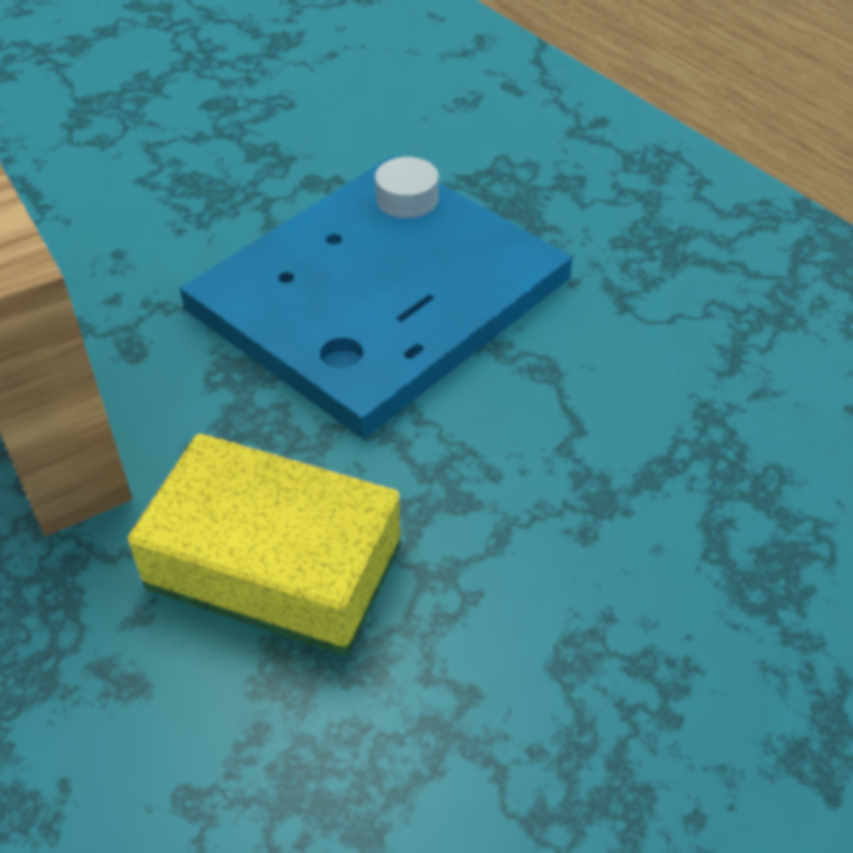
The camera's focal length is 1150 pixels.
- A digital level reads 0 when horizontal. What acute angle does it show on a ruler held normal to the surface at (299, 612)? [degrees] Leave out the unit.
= 0
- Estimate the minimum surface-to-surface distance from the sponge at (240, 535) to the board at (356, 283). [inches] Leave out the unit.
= 1.9
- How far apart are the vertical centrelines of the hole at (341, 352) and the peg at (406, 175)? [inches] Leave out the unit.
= 4.9
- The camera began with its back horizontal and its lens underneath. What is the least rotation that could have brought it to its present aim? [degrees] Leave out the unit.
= 42
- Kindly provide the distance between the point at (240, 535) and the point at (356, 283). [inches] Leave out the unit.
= 7.2
